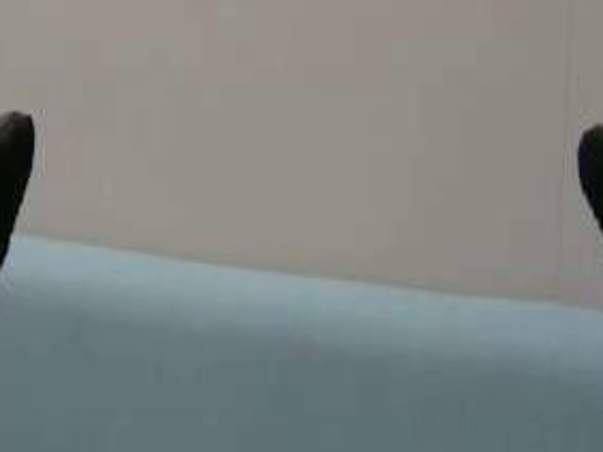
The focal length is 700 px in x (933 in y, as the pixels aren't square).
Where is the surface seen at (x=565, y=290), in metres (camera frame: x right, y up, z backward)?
(0.303, -0.054, -0.837)

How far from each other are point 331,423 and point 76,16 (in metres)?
0.637

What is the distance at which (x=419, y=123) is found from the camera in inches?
32.66

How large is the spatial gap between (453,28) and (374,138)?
132 mm

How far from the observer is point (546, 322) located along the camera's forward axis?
36.4cm

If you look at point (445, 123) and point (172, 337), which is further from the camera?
point (445, 123)

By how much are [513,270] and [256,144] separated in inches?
12.72

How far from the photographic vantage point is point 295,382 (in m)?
0.372

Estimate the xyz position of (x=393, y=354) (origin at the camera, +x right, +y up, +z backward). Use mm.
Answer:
(46, -49, -367)

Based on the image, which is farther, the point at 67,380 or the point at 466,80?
the point at 466,80

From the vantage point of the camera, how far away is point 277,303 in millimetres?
384

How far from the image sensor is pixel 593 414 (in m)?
0.348

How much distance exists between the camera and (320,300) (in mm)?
383

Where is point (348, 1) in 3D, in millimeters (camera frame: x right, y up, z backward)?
(55, 201, -819)

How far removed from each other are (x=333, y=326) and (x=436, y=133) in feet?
1.613

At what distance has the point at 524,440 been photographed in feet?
1.158

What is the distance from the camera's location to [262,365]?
1.233 ft

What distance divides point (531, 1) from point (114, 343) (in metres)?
0.599

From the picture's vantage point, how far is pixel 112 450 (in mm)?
387

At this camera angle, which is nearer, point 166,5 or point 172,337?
point 172,337

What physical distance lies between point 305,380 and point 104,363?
0.115 meters
